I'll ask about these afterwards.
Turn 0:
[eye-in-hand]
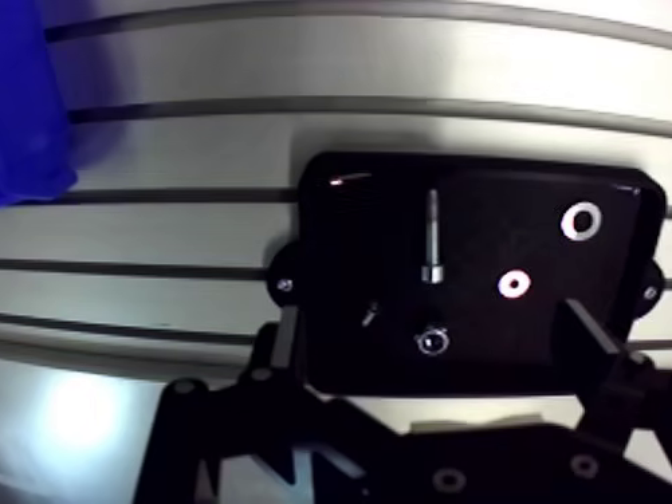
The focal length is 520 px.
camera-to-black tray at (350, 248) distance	0.281 m
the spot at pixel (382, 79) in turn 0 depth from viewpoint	0.242 m
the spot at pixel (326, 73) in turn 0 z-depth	0.243 m
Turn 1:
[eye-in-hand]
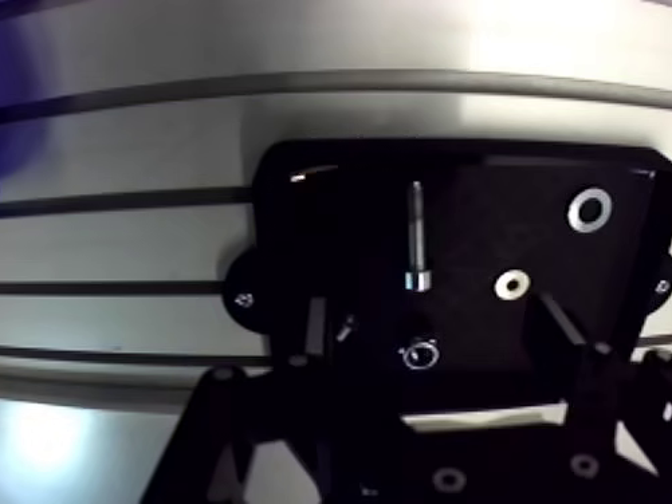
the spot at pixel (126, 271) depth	0.248 m
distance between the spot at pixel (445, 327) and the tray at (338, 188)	0.093 m
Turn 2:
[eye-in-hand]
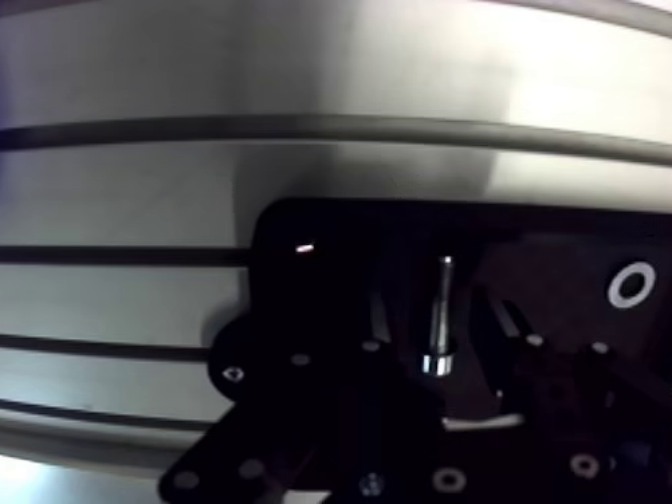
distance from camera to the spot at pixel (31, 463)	0.241 m
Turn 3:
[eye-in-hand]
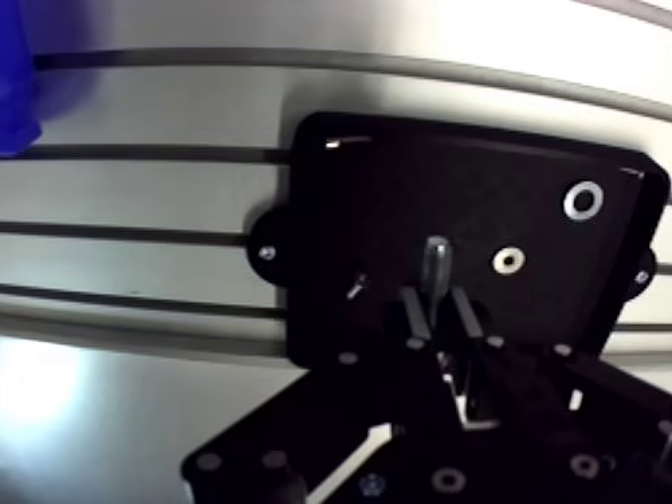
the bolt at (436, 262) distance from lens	0.168 m
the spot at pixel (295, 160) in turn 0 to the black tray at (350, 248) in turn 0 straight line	0.056 m
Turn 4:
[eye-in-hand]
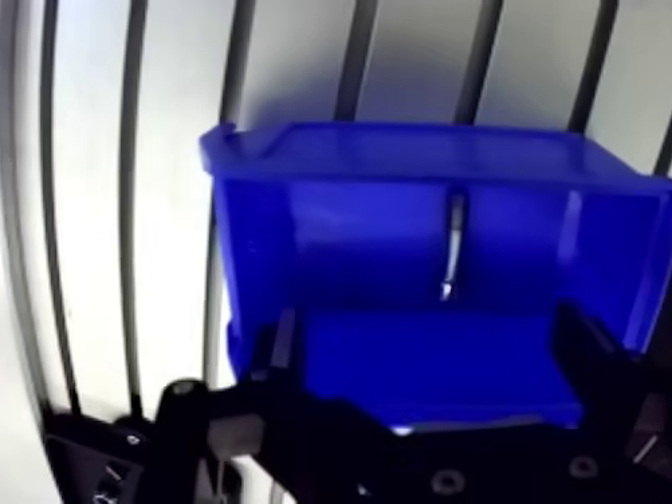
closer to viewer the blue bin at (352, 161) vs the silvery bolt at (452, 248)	The blue bin
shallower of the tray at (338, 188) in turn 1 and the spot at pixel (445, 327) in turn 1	The tray at (338, 188) in turn 1
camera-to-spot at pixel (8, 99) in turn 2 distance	0.150 m
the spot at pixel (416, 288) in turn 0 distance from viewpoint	0.289 m
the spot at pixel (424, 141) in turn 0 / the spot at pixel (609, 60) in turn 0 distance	0.109 m
